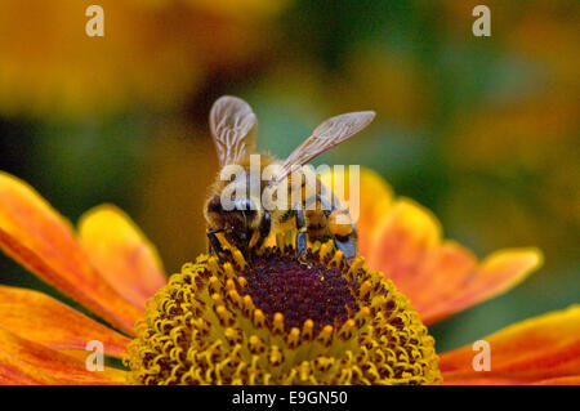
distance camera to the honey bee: 2.8 in
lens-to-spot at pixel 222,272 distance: 2.8 in
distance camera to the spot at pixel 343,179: 3.7 in
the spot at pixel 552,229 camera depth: 3.6 in
